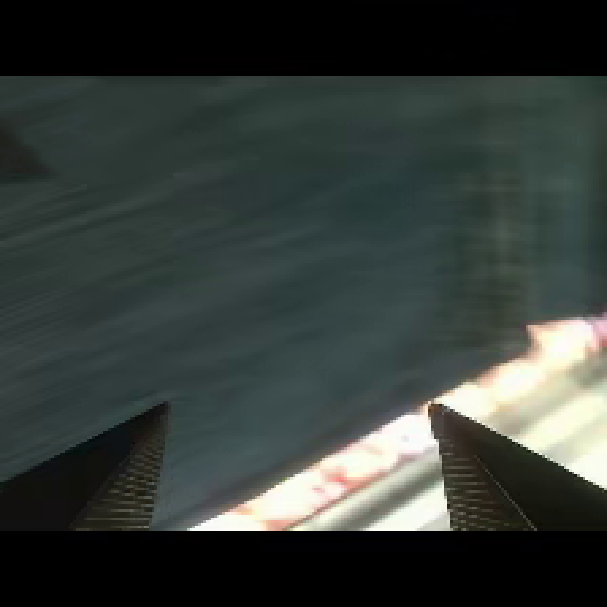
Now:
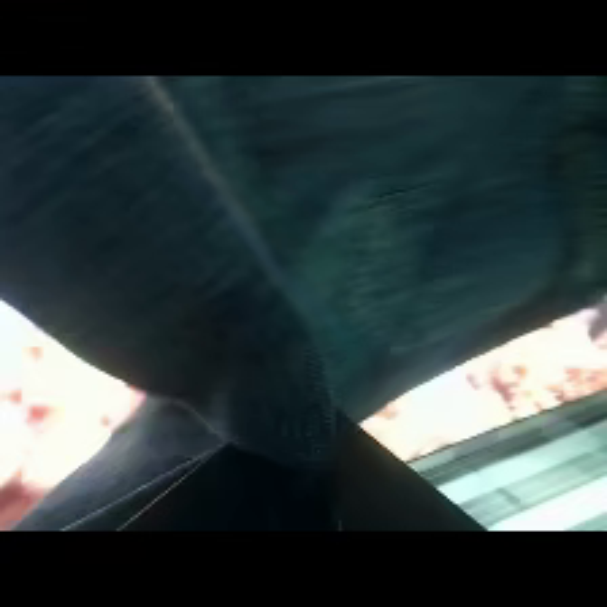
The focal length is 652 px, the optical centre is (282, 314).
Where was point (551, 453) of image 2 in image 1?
[599, 407]
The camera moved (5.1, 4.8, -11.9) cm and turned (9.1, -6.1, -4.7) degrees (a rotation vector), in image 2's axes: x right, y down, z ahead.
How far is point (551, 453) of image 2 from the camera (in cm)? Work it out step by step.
Match in image 1: (599, 407)
Lens distortion: small
Corrected for the turn = (599, 407) rotated by (-9.1, 6.1, 4.7) degrees = (691, 557)
Disparity in x = 691 - 551 = 140 px
Pixels from centre = 691 - 282 = 409 px
Depth = (focal length * move right - pixels from centre * move ahead) / disparity = (652 * 5.1 - 409 * (-11.9)) / 140 = (3325.2 - (-4867.1)) / 140 = 8192.3 / 140 = 58.5 cm
